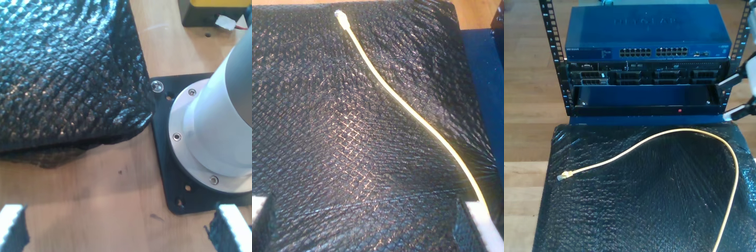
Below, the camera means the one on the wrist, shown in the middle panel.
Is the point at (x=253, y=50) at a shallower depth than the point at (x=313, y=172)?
No.
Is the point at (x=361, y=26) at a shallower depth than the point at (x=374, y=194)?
No.
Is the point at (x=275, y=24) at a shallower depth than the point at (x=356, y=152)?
No.
